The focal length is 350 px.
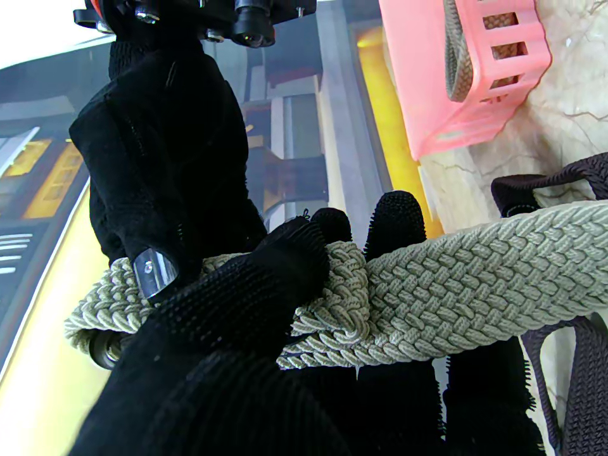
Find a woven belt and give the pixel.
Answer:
(458, 50)

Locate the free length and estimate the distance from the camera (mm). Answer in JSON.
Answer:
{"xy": [554, 259], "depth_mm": 99}

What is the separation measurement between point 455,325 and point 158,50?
0.16 metres

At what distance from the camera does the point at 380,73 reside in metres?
0.80

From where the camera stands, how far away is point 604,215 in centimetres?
9.7

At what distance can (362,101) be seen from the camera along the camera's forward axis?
75.1cm

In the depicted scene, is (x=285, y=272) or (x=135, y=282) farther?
(x=135, y=282)

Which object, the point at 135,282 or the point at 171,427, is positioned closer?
the point at 171,427

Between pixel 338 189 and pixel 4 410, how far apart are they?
557 millimetres

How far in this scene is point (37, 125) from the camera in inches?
33.01

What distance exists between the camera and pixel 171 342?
2.41 inches

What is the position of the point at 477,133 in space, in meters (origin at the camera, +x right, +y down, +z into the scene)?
(0.154, -0.084, 0.304)

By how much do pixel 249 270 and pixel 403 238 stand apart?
0.256ft

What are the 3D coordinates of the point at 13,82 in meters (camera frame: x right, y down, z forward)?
(-0.793, -0.398, 0.979)

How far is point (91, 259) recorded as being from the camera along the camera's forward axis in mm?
565

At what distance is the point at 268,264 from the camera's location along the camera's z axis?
86 millimetres

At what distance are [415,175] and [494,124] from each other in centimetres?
32.9

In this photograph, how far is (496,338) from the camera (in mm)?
105

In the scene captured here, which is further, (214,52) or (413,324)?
(214,52)
